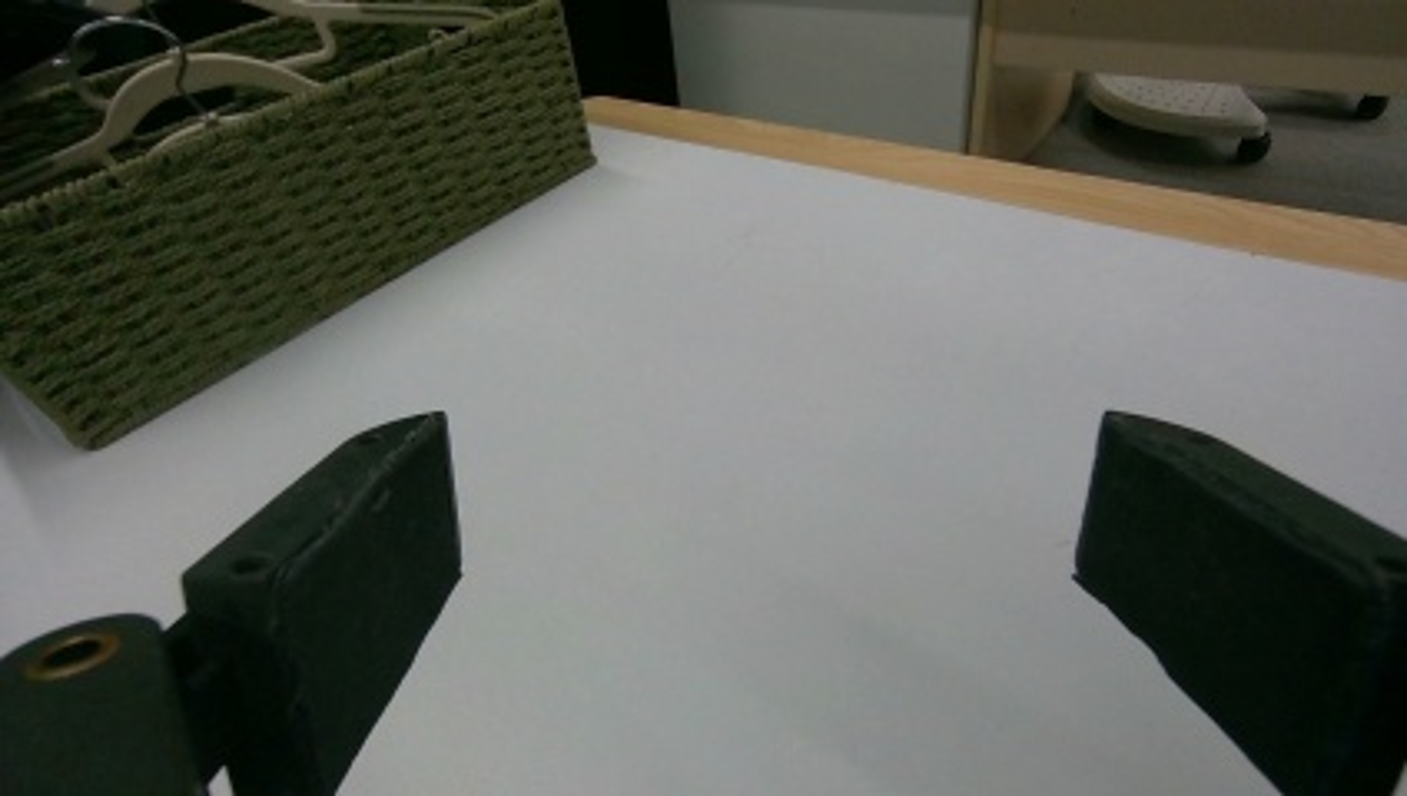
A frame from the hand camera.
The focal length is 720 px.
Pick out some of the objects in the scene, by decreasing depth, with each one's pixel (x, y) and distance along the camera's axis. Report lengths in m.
- white clothes hanger: [187, 74]; 0.453 m
- green woven basket: [127, 290]; 0.360 m

